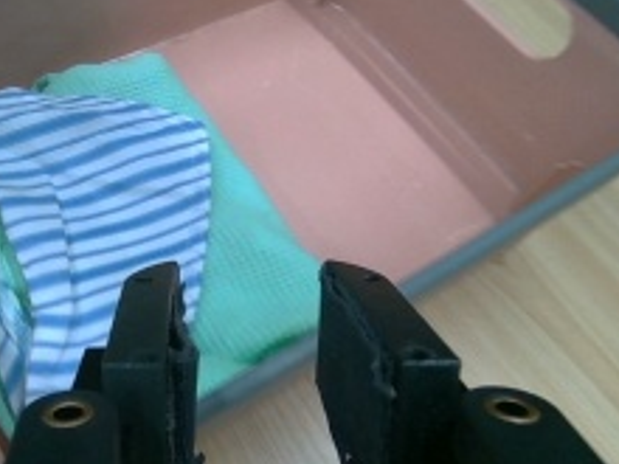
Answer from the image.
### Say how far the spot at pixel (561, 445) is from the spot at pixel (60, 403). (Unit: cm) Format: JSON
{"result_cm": 5.4}

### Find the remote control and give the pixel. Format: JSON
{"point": null}

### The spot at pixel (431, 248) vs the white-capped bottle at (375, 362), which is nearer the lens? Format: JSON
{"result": null}

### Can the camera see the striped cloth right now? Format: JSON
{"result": true}

